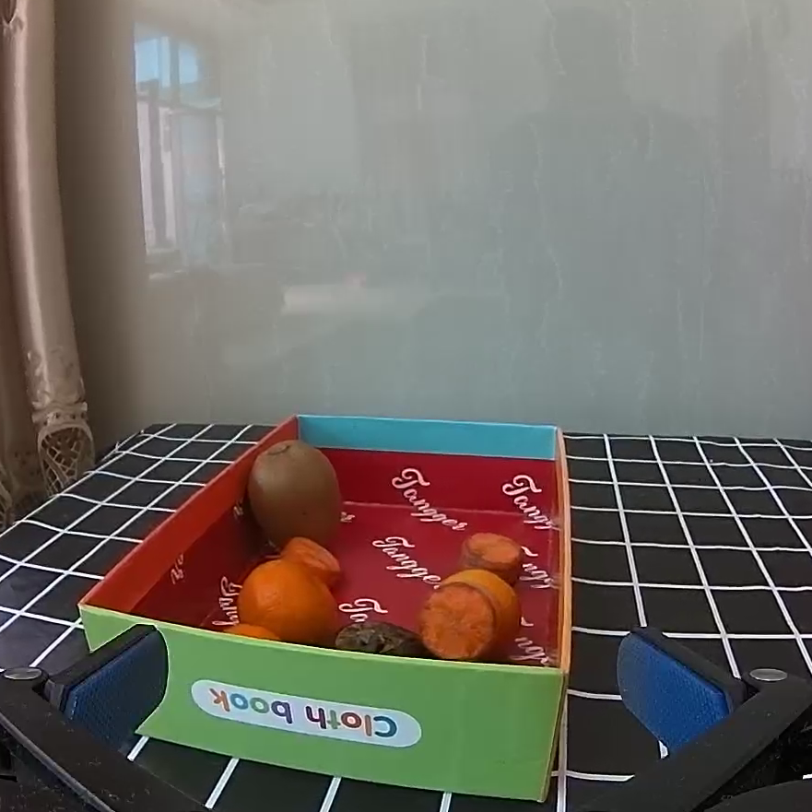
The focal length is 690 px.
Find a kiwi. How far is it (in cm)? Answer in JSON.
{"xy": [290, 484], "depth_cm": 34.6}
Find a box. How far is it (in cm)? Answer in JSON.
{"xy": [418, 484], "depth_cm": 42.8}
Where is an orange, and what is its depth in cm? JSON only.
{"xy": [280, 596], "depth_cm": 26.9}
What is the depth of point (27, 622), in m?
0.31
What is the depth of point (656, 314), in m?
0.56
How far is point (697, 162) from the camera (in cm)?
50.8
